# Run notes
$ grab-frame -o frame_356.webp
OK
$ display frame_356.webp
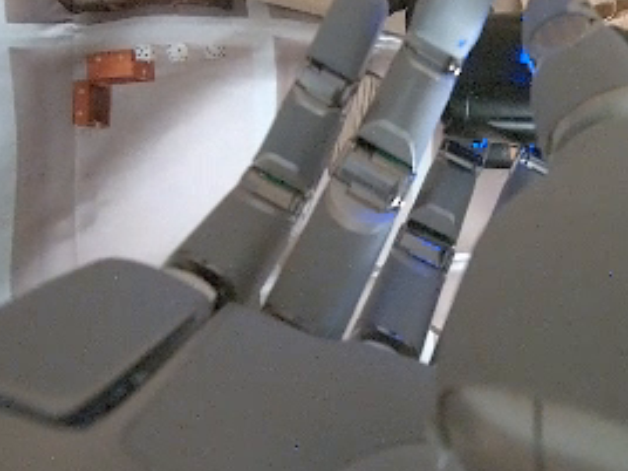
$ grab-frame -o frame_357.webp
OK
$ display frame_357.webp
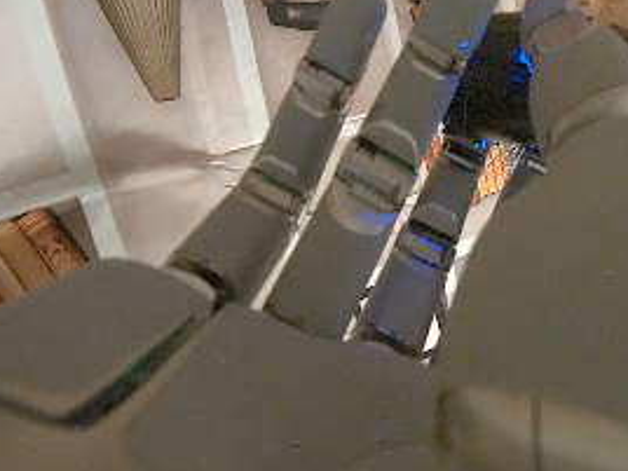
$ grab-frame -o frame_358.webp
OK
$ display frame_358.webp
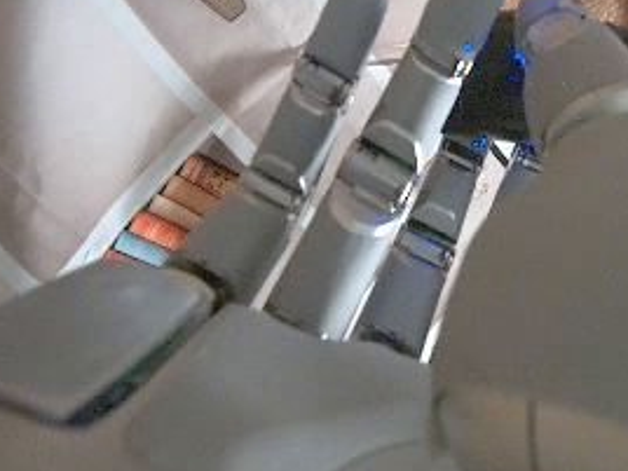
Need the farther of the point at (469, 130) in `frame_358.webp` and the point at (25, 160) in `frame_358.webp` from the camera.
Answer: point at (25, 160) in `frame_358.webp`
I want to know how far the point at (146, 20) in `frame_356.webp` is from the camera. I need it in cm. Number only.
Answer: 45.3
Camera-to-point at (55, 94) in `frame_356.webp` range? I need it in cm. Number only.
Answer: 44.6
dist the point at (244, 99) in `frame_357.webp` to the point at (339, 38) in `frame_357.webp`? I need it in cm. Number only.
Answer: 40.2
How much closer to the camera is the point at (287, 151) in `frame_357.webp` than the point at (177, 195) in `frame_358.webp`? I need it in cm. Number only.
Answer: 37.9
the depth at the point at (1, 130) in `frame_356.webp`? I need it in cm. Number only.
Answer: 44.3
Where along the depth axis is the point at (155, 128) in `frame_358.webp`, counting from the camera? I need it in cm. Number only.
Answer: 49.2
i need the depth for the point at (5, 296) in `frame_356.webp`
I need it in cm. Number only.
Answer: 42.5
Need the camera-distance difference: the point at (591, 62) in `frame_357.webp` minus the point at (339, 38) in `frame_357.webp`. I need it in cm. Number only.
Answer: -4.0
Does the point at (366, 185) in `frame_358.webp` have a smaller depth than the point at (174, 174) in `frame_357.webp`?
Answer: yes
